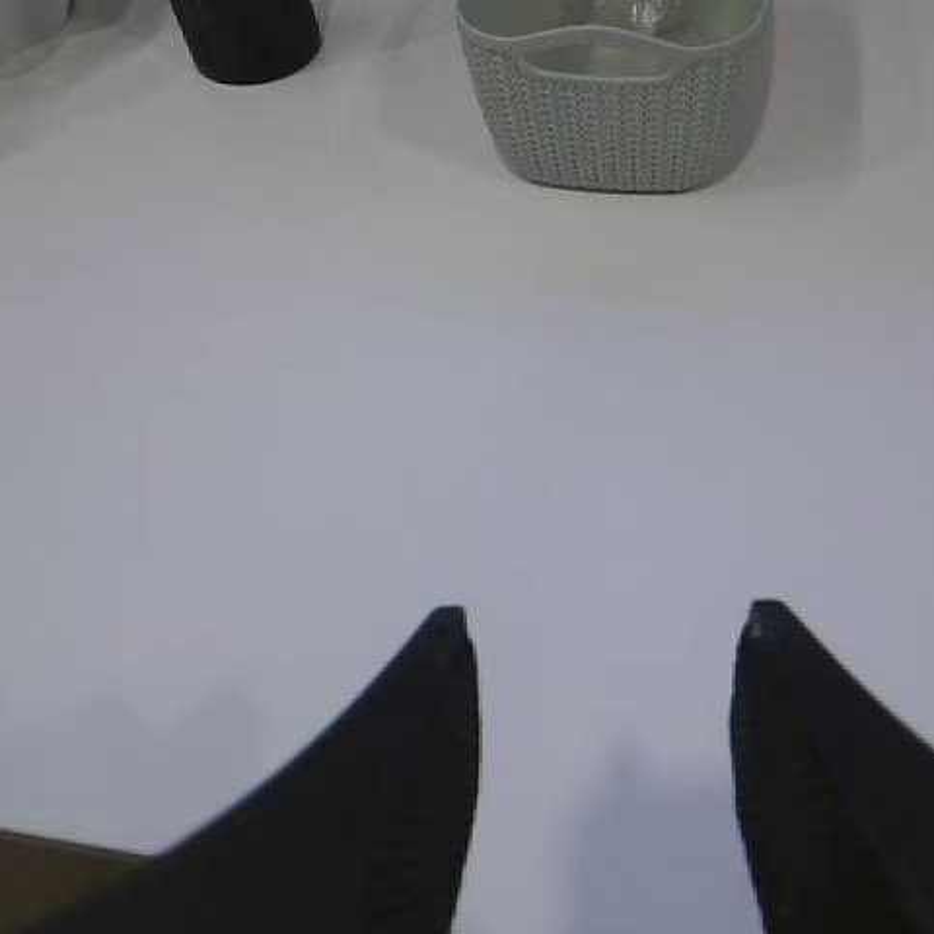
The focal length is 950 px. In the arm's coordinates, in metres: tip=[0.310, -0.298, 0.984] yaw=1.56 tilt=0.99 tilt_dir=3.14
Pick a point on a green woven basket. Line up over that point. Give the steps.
Green woven basket: at (615, 106)
Where the gripper would land: (597, 871)
Gap right in the image ≈ 0.013 m
Gap up in the image ≈ 0.334 m
Image right, in the arm's axes = (cos(yaw), sin(yaw)) = (cos(1.56), sin(1.56)) = (0.011, 1.000)
Image up, in the arm's axes = (-sin(yaw), cos(yaw)) = (-1.000, 0.011)
Move = gap right · image right + gap up · image up = 0.013 · (0.011, 1.000) + 0.334 · (-1.000, 0.011) = (-0.334, 0.017) m
Goal = tip + move = (0.310, -0.298) + (-0.334, 0.017) = (-0.024, -0.281) m
Length of the move = √((-0.334)² + 0.017²) = 0.334 m
Already lined up (within 0.02 m)? 0.334 ≥ 0.02, so no
